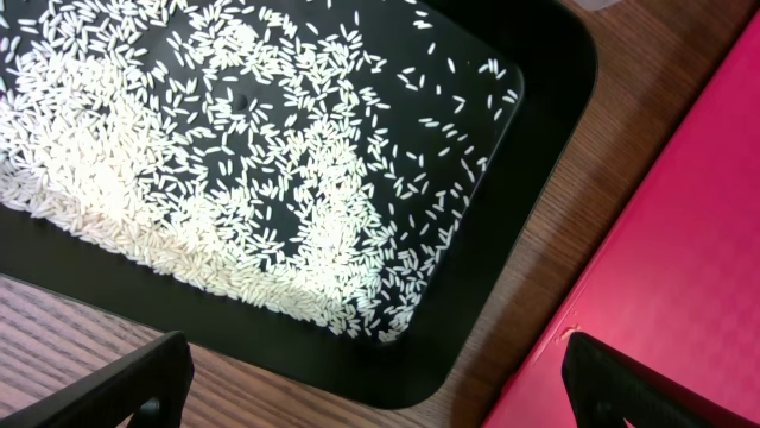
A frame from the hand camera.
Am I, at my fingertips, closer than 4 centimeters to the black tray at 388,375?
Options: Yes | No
No
